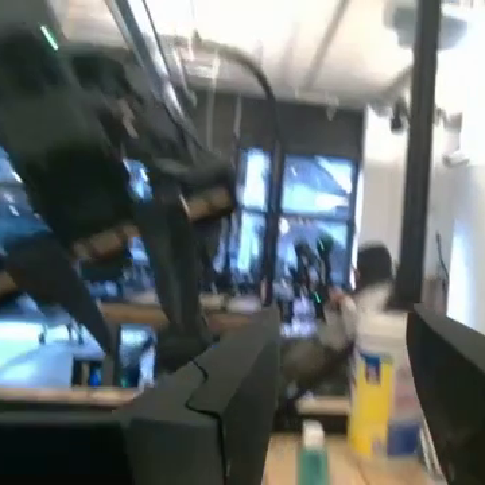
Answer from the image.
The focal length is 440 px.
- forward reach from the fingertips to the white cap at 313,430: 0.312 m
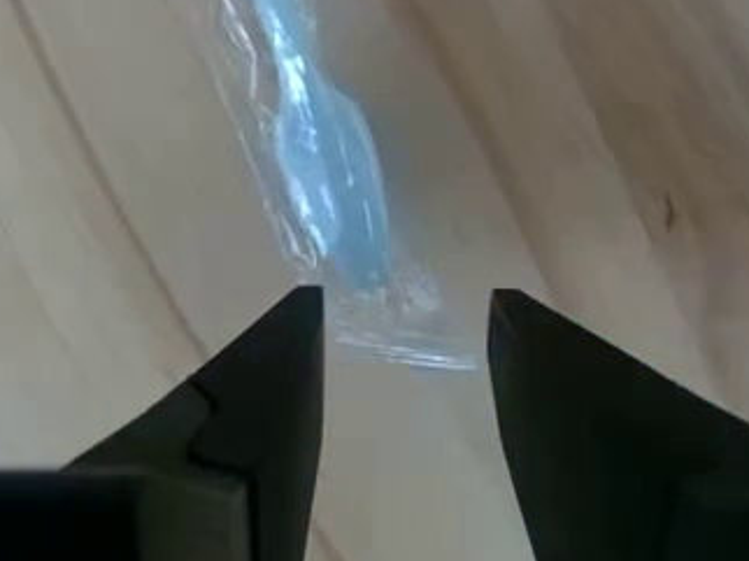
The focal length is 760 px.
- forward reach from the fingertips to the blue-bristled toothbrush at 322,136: 0.022 m
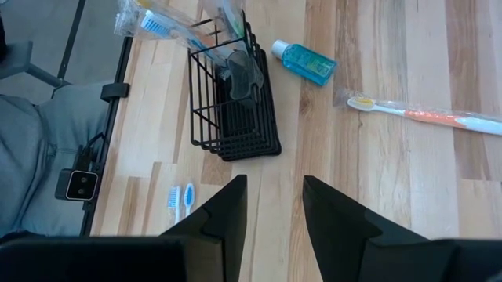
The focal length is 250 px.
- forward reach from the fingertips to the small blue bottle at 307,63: 0.256 m
